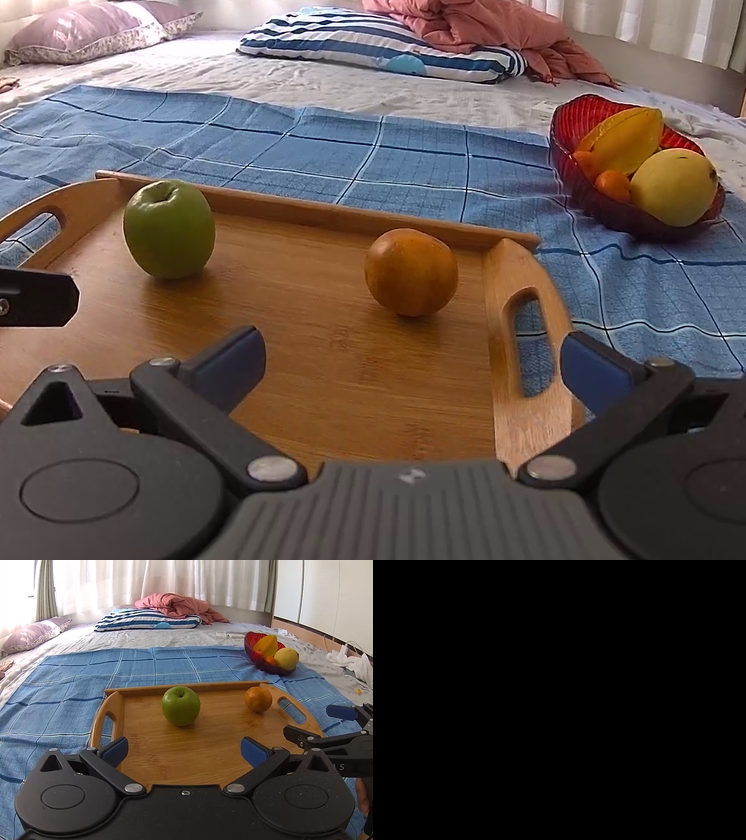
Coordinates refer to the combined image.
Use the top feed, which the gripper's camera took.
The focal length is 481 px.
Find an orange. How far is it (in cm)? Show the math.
Location: (410, 273)
Endpoints: (366, 252), (453, 295)
Size in the image = √((453 - 366)² + (295 - 252)²) = 97 px
Actual size ≈ 5.4 cm
Depth = focal length · actual size / size in the image = 481 · 5.4 / 97 = 26.8 cm
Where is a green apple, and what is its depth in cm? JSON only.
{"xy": [169, 228], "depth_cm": 25.2}
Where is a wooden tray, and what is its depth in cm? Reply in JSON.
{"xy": [323, 340], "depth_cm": 25.2}
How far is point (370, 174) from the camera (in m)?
0.488
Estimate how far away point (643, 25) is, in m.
1.491
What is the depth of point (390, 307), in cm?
26.4
